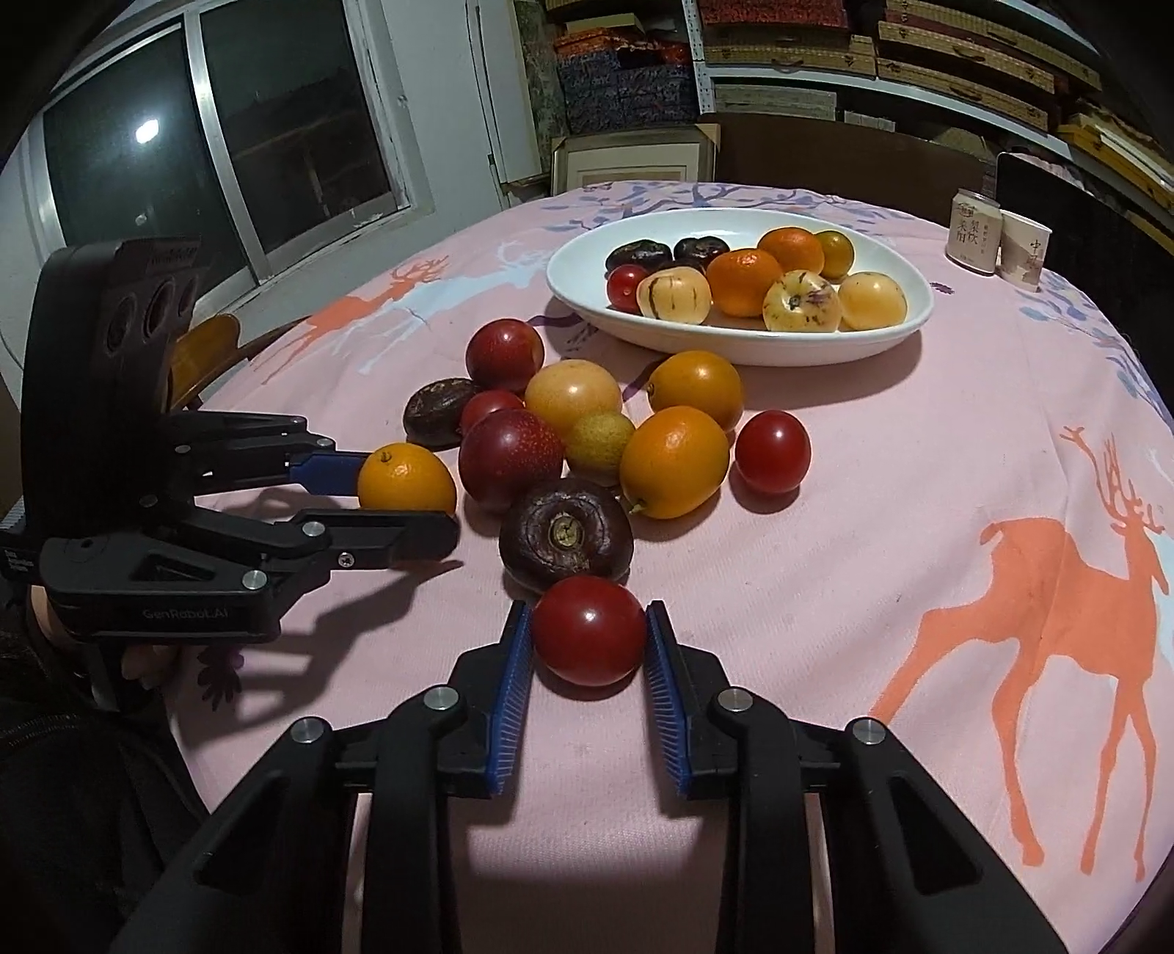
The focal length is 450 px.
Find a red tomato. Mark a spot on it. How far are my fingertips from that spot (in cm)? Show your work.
Where the fingertips would meet: at (594, 625), depth: about 12.9 cm
Red tomato: at (588, 629), depth: about 10.7 cm
Ahead = object depth - fingertip depth = 10.7 - 12.9 = -2.2 cm
Right of the fingertips: about -0.1 cm
Down from the fingertips: about -0.5 cm
Total distance = sqrt(ahead^2 + right^2 + down^2) = sqrt((-2.2)^2 + (-0.1)^2 + (-0.5)^2) = 2.3 cm
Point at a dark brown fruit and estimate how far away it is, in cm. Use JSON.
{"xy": [565, 531], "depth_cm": 13.8}
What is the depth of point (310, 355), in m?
0.326
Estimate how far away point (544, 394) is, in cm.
18.4
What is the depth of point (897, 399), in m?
0.184
